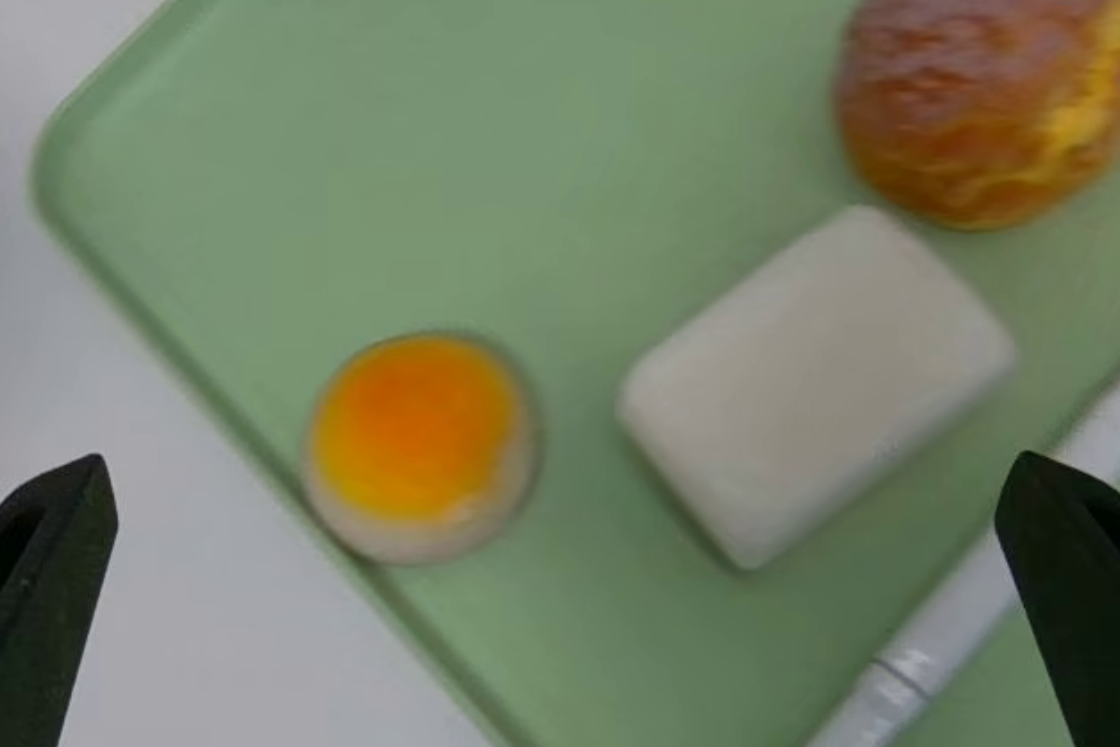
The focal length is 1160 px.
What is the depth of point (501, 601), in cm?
32.4
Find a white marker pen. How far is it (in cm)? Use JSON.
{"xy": [931, 647], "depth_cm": 27.6}
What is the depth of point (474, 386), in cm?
31.2
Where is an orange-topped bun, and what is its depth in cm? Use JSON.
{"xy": [1002, 31], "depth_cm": 26.8}
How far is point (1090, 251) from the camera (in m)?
0.305
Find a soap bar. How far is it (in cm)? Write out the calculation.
Location: (844, 352)
Opposite edges: (670, 486), (952, 271)
Size in the image = sqrt((952 - 670)^2 + (486 - 271)^2) = 355 px
Real size: about 8.7 cm
Depth = focal length * real size / size in the image = 1160 * 8.7 / 355 = 28.4 cm
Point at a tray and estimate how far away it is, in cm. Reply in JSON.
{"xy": [454, 120], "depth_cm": 36.8}
